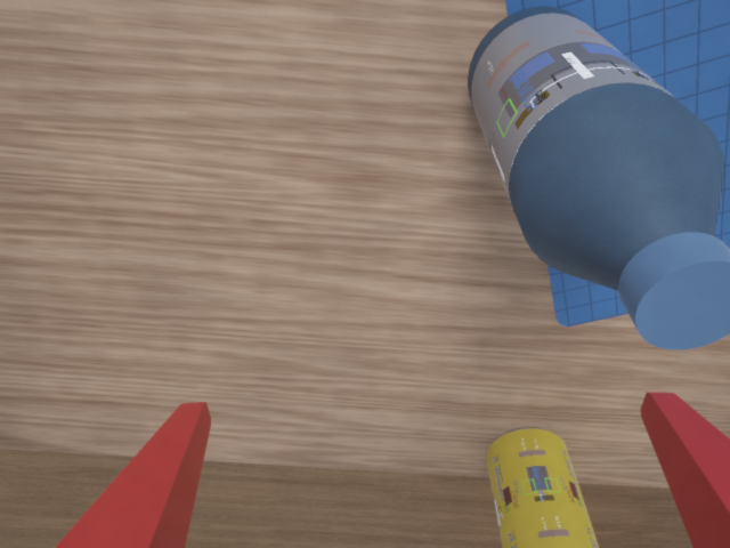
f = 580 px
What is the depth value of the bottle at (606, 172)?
Estimated at 0.170 m.
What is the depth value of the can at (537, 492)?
Estimated at 0.419 m.
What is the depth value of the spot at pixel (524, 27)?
Estimated at 0.260 m.
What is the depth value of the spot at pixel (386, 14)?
Estimated at 0.283 m.
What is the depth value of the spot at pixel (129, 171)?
Estimated at 0.335 m.
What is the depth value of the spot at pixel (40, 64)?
Estimated at 0.299 m.
